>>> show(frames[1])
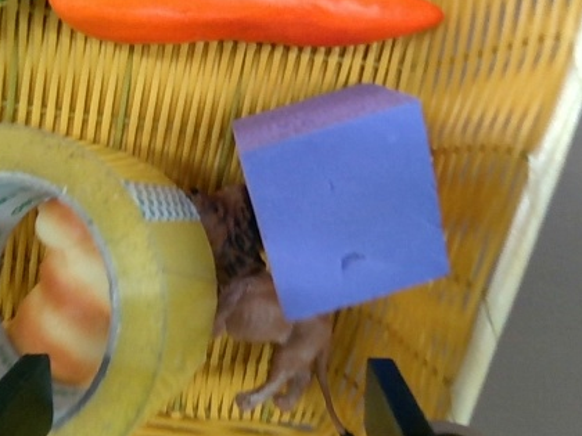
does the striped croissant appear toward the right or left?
left
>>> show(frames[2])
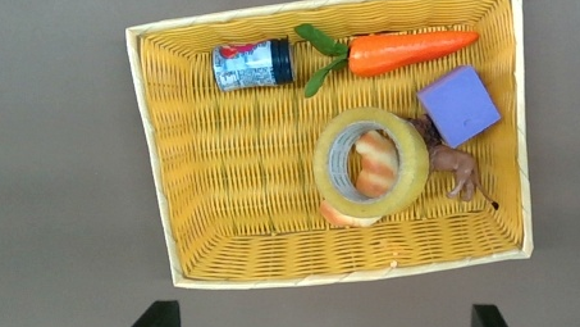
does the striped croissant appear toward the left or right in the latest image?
right
